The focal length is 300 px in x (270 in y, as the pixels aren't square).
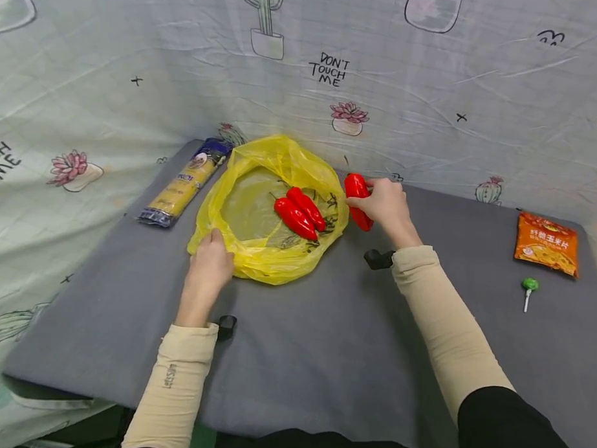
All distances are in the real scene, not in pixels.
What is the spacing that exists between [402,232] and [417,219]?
0.288m

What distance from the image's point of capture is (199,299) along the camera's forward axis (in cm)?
42.7

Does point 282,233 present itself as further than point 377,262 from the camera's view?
Yes

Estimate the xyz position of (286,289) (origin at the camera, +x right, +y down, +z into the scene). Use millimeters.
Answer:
(-22, 135, 569)

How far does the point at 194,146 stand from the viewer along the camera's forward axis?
838mm

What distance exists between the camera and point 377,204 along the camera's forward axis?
0.470m

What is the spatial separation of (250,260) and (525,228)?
0.606 meters

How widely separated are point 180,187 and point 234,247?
0.679ft

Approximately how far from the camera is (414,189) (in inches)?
29.49

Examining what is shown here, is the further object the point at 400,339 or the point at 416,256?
the point at 400,339

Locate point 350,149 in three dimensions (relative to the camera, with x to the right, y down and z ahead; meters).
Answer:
(0.120, -0.190, 0.692)

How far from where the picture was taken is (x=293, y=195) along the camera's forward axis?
2.157 feet

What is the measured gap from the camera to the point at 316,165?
2.202ft

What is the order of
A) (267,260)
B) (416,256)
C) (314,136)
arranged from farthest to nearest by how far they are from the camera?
1. (314,136)
2. (267,260)
3. (416,256)

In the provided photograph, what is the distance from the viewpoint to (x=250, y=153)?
70.5cm

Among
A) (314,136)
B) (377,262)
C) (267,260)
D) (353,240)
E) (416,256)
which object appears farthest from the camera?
(314,136)

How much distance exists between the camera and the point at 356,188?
556 millimetres

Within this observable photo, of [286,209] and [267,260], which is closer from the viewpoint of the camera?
[267,260]

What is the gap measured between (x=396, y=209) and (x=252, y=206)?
0.334 metres

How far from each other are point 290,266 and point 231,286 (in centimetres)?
11.6

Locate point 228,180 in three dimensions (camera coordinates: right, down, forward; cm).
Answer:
(-14.9, -10.3, 67.7)

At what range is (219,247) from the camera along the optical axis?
0.493m

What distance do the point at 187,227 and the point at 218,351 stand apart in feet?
0.901
